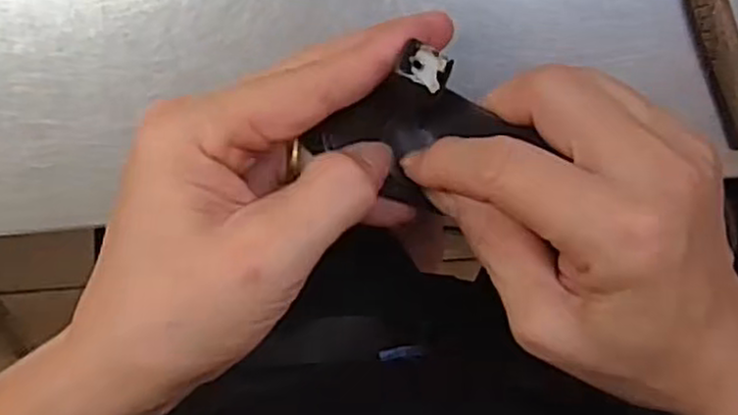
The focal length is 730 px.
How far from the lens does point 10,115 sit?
355mm

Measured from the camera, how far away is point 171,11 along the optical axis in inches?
13.39

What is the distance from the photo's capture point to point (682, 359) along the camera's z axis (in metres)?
0.212

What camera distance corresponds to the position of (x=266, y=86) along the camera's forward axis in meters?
0.225

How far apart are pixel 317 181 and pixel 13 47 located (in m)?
0.196

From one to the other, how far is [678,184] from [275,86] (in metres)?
0.122

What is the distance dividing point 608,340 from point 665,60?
17.7cm

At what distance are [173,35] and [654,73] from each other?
22.4cm

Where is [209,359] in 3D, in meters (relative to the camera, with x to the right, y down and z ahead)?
(-0.043, 0.042, 0.223)

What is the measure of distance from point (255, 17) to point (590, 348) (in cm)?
21.1

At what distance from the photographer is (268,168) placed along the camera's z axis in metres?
0.255

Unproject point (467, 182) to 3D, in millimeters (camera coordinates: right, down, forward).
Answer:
(31, -8, 221)

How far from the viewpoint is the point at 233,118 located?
222 mm

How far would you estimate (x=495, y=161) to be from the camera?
0.214 metres

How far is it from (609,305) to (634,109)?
0.199 ft

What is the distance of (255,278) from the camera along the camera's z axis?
0.711 ft

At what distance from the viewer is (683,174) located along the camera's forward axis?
202 millimetres

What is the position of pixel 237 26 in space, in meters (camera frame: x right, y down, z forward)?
(-0.058, -0.083, 0.339)
